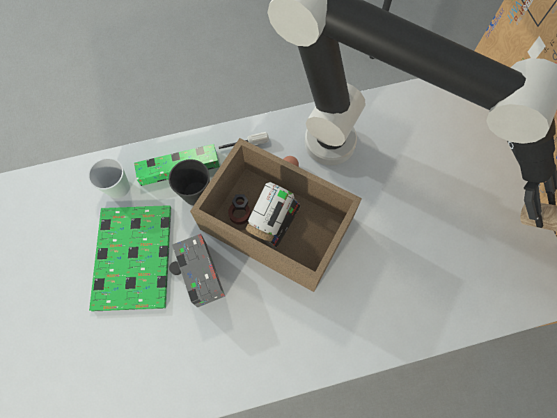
Operator: From the camera's point of view, is the point at column 146, row 20 more than 2900 mm away? Write 1 for yes and 0 for no.
Robot: 0
Operator: Say the depth of the point at column 122, row 174. Answer in millimeters.
Robot: 986
Operator: Which one's nearer, the box near column 166, row 163 or the jar near column 269, row 212?
Robot: jar
Operator: How far apart are the jar near column 269, row 212 and the box near column 166, row 163 in real space, point to point, in millimeters?
Robot: 322
Operator: Can you tell how far the point at column 8, row 214 is from the camera, in millimeters?
Robot: 1041
Operator: depth of the point at column 135, row 168
Answer in millimeters.
Robot: 1043
